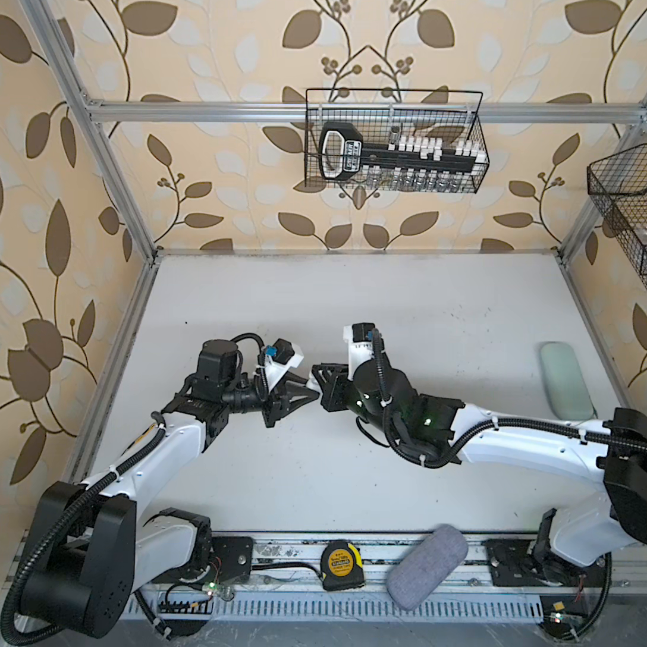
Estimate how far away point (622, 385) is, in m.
1.017
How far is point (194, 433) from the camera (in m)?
0.599
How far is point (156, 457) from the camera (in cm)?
52.1
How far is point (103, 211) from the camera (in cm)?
105.5
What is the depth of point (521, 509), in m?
0.809
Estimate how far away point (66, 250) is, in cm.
92.1
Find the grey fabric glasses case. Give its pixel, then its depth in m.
(424, 571), 0.709 m
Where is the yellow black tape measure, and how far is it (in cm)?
(341, 563), 72.4 cm
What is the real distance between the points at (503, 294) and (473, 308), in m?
0.098
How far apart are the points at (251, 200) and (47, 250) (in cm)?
47.3
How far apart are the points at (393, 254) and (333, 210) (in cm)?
22.3
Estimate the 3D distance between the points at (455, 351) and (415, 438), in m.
0.480
